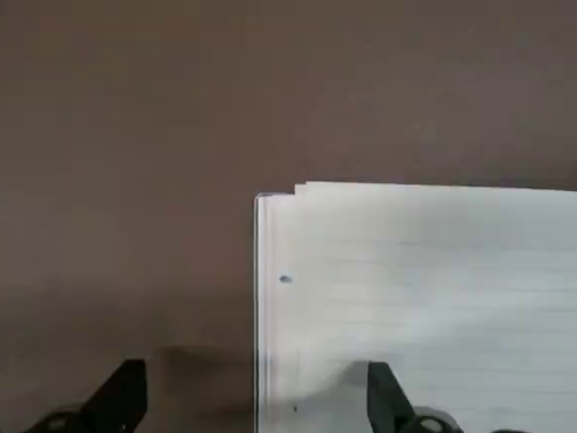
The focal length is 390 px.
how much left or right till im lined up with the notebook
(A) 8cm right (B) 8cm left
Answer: A
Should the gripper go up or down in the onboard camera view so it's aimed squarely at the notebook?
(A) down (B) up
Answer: B
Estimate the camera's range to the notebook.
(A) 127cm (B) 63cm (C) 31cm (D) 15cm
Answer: D
